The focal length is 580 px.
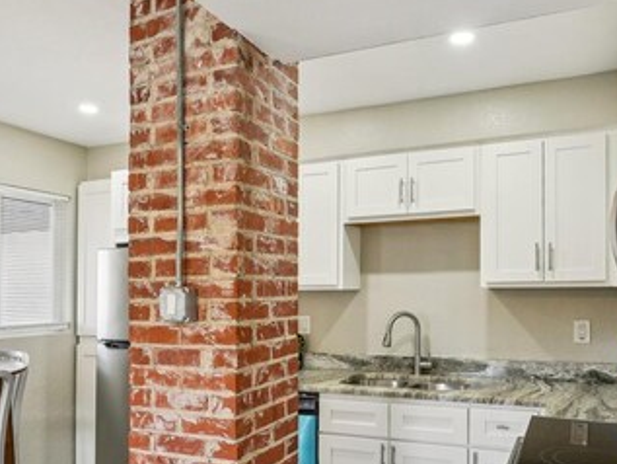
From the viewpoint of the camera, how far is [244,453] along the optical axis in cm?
171

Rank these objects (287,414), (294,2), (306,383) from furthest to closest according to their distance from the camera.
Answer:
1. (306,383)
2. (287,414)
3. (294,2)

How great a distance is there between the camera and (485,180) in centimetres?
298

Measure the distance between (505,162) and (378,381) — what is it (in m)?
1.39

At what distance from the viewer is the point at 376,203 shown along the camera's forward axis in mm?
3205

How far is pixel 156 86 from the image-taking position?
1.93 meters

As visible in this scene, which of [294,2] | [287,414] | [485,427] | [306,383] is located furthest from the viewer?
[306,383]

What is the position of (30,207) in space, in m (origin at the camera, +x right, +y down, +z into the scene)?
(-1.86, -0.15, 3.96)

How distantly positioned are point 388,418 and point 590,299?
125 cm

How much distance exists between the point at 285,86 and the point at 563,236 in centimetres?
159

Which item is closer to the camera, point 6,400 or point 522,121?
point 6,400

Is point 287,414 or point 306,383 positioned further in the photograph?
point 306,383

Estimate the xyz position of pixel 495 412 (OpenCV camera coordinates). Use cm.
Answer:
(85, 82, 251)

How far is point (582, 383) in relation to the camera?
2913 millimetres

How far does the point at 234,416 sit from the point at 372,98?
88.3 inches

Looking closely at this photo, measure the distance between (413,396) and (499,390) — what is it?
17.1 inches

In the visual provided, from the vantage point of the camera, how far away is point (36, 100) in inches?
131

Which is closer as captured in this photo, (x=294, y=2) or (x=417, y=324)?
(x=294, y=2)

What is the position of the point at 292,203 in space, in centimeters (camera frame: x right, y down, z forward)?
(-5, -9, 211)

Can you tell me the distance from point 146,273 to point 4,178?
2.34 m

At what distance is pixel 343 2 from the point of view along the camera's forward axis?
5.39 feet

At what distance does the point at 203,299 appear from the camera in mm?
1778

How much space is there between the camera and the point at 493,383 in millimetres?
3016
